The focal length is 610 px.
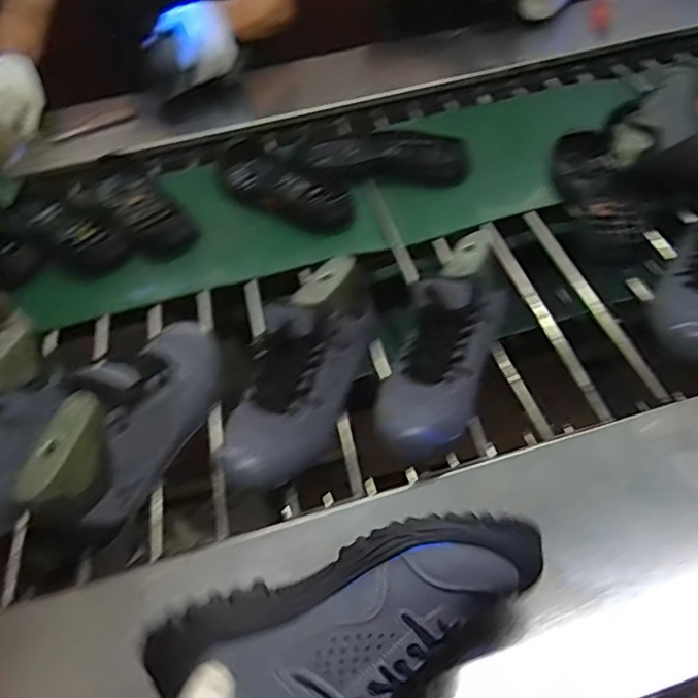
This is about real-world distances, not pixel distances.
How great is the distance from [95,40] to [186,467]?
3.342ft

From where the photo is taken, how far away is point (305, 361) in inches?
25.23

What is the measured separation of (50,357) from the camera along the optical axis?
2.813 feet

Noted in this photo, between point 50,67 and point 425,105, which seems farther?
point 50,67

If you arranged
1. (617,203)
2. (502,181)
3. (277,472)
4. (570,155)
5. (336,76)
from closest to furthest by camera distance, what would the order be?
1. (277,472)
2. (617,203)
3. (570,155)
4. (502,181)
5. (336,76)

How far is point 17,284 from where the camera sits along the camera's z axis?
36.91 inches

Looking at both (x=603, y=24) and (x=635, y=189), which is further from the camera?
(x=603, y=24)

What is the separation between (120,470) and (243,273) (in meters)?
0.359

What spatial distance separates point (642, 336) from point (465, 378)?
1.083ft

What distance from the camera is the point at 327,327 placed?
0.656 metres

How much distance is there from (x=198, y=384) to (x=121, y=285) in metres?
0.307

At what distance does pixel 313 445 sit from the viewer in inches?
26.48

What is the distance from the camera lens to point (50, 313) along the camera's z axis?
0.919m

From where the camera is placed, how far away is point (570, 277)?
81.7 cm

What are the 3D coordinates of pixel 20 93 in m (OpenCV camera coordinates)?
(-0.587, -0.458, 1.177)

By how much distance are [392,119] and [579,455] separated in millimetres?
826

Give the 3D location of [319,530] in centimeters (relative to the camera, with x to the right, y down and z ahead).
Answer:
(-2.7, 17.0, 56.3)

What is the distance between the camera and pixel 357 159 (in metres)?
1.052

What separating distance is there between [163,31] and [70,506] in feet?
3.010

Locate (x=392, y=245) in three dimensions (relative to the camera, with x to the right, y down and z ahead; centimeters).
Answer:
(6.7, -15.2, 91.0)

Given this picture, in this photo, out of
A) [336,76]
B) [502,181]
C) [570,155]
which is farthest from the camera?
[336,76]

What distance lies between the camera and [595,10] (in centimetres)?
127.3
